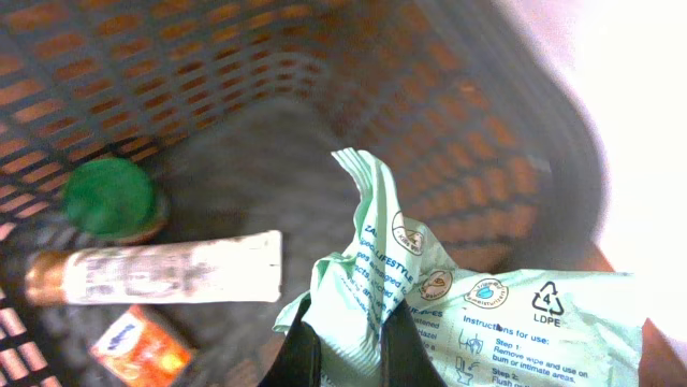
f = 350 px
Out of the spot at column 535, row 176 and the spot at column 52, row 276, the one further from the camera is the spot at column 52, row 276.
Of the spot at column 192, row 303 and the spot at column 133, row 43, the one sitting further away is the spot at column 192, row 303.
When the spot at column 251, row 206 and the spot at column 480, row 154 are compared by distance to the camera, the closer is the spot at column 480, row 154.
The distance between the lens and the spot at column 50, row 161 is 0.29 m.
